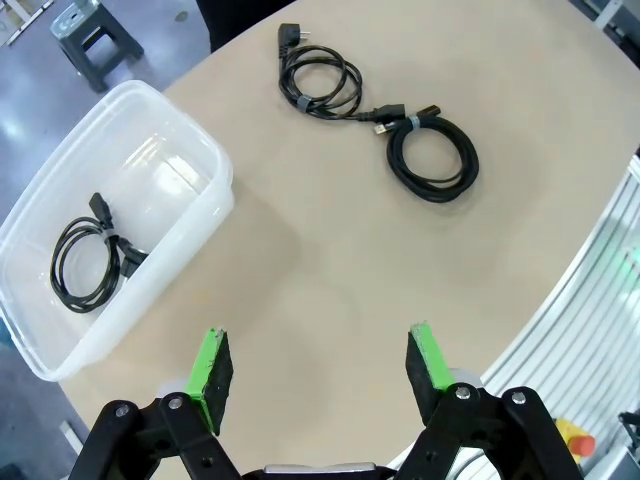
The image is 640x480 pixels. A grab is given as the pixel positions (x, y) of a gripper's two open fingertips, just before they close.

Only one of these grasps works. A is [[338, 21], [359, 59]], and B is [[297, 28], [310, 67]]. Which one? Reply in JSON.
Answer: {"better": "B", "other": "misses"}

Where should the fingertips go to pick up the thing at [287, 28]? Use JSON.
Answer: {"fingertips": [[322, 43], [323, 69]]}

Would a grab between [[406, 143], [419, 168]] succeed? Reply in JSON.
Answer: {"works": false, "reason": "too_narrow"}

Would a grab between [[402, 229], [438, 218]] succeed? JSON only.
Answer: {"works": false, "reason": "misses"}

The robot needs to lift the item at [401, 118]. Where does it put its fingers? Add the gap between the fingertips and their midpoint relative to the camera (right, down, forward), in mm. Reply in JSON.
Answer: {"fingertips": [[377, 166], [409, 152]], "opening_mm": 48, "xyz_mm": [97, -112, 448]}

